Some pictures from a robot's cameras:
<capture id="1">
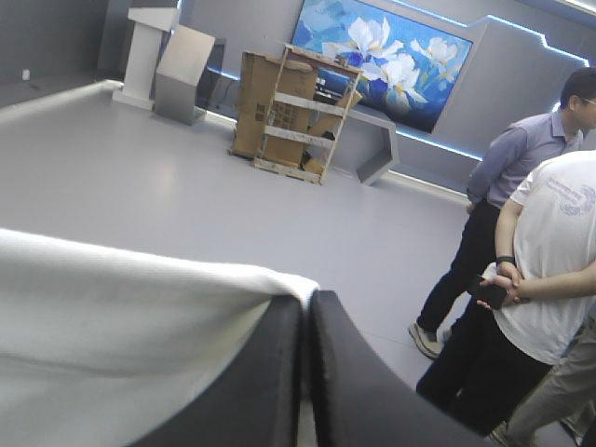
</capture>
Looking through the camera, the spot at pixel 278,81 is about 4.38m away.
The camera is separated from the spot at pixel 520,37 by 5.23m.
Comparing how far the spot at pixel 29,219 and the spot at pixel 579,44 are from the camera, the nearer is the spot at pixel 29,219.
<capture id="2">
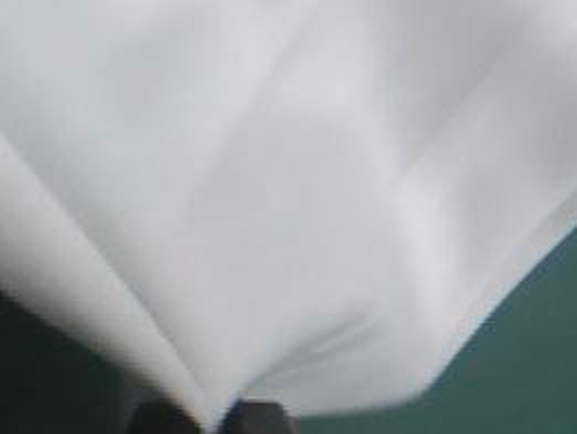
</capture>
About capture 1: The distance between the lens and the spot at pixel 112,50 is 5.88m.
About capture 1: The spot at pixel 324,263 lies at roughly 2.95m from the camera.
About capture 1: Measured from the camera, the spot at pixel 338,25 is 5.16m away.
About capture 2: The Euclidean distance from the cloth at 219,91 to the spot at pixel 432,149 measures 0.04m.
